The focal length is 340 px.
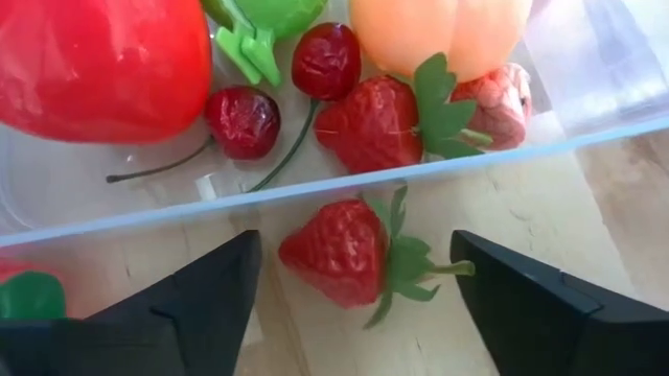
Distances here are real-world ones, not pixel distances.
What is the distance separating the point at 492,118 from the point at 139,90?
9.9 centimetres

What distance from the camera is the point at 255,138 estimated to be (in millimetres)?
101

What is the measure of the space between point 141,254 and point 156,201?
18mm

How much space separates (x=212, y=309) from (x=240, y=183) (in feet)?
0.182

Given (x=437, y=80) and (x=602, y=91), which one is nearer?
(x=437, y=80)

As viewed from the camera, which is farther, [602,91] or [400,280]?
[602,91]

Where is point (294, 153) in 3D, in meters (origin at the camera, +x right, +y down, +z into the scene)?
(-0.014, -0.012, 0.121)

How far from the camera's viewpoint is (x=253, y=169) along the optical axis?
11.9cm

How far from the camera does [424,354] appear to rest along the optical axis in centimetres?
11.4

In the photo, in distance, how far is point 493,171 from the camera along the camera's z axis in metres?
0.128

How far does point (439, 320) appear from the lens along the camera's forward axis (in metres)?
0.117

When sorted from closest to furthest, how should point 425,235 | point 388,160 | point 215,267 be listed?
point 215,267
point 388,160
point 425,235

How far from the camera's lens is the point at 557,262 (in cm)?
12.4

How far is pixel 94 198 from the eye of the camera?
0.372 ft

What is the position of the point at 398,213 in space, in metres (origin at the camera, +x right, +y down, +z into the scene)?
(0.023, 0.009, 0.121)

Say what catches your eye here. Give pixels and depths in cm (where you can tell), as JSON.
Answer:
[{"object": "tub wall", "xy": [315, 188]}, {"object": "strawberry", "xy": [343, 251], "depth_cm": 9.5}, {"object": "red fruit", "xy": [99, 68], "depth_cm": 7.2}]

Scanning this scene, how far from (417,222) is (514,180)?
0.042 m

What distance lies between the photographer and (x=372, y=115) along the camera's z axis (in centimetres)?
9.6
